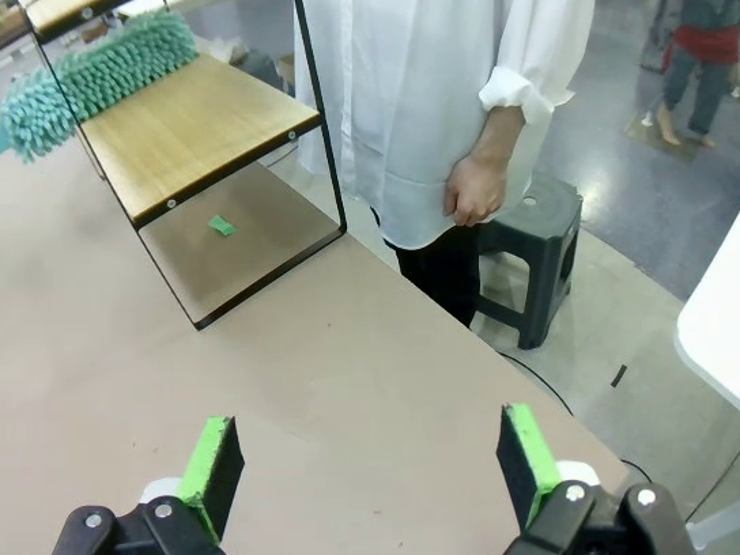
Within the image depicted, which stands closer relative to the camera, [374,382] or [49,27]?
[49,27]

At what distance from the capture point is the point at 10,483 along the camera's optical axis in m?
0.387

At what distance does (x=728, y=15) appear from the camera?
1.398 meters

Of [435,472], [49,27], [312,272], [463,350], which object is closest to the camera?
[49,27]

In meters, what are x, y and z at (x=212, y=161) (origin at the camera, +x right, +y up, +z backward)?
(-0.141, 0.105, -0.418)

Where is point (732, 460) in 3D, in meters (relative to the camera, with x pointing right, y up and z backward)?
(1.003, -0.496, -1.021)

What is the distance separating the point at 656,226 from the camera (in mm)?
1602

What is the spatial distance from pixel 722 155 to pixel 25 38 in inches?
124.52

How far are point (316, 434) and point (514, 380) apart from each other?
0.186 meters

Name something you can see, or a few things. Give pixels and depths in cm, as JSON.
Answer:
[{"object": "white coat", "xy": [444, 79], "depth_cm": 58.1}, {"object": "dark stool", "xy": [546, 249], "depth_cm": 113.3}]

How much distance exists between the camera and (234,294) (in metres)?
0.528

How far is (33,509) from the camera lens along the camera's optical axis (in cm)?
37.0

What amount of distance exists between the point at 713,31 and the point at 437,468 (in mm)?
2129

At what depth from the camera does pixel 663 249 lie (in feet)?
5.015

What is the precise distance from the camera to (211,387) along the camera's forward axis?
454 mm

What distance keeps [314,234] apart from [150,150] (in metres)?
0.217

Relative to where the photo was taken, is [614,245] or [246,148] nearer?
[246,148]

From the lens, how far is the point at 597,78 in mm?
2315
